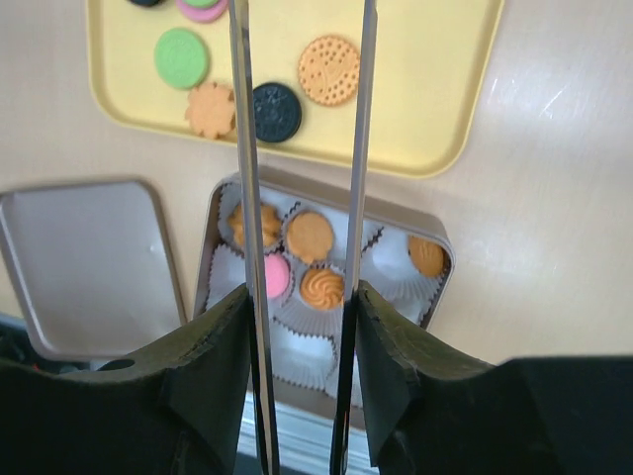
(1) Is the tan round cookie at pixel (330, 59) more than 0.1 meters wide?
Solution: no
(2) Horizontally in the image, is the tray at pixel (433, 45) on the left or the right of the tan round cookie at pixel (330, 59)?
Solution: right
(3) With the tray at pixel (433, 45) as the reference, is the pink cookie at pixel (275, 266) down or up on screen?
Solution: down
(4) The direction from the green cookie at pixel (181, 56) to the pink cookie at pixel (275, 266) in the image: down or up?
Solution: down
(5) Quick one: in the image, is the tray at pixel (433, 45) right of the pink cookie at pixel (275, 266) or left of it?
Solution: right
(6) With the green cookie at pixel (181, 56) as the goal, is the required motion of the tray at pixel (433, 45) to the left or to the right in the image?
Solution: left
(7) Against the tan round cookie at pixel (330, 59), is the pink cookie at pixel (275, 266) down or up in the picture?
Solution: down
